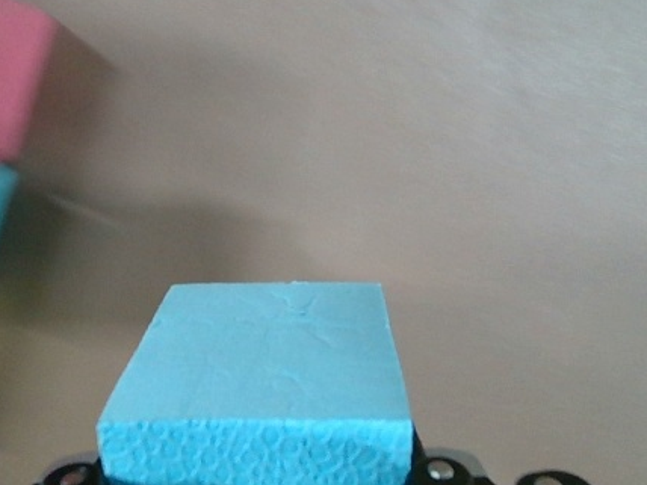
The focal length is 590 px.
(1) How far is the surface at (x=625, y=452) to the light blue block at pixel (x=265, y=414) in cm?
Solution: About 25.1 centimeters.
(2) How far is the surface at (x=493, y=266) to the surface at (x=180, y=147) in cm?
Solution: About 14.4 centimeters.
(3) How far is the surface at (x=411, y=180) to the surface at (x=204, y=330) in cm?
Solution: About 13.4 centimeters.
(4) How far is the surface at (x=203, y=198) to the surface at (x=439, y=85) in cm?
Solution: About 10.8 centimeters.
(5) closest to cam between the light blue block at pixel (x=265, y=414) and the surface at (x=204, y=330)?
Solution: The light blue block at pixel (x=265, y=414) is closest.
(6) Range to the surface at (x=439, y=85) in cm?
Solution: It's roughly 23.3 centimeters from the lens.
